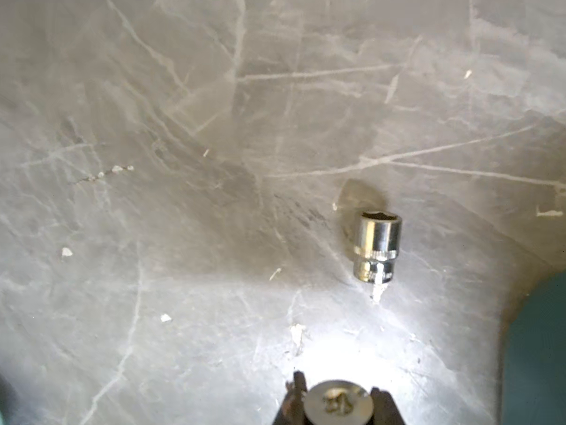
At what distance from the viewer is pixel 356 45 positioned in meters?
0.131

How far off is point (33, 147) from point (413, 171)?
0.160 m

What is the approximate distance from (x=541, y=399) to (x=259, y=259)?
121 millimetres

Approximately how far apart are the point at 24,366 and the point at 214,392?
8.6 cm

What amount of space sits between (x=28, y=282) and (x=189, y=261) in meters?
0.071

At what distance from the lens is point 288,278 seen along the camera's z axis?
0.143m

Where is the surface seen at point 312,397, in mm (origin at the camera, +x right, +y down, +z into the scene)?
(8, 46, 81)

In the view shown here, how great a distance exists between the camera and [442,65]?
127 millimetres

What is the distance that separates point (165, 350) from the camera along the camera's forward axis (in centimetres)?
15.2

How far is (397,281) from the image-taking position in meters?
0.137

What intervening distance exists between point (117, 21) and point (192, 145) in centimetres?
5.2

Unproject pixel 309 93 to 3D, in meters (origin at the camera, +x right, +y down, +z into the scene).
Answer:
(0.012, -0.046, 0.135)

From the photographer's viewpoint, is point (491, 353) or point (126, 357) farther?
point (126, 357)

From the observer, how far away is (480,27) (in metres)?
0.124

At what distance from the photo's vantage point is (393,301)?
138 millimetres

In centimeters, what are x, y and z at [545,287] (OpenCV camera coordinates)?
(11.6, 3.1, 12.1)

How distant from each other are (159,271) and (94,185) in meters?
0.043

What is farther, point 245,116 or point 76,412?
point 76,412

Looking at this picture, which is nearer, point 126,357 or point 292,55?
point 292,55

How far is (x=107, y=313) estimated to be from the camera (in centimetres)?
15.4

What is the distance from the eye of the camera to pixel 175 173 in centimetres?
14.4
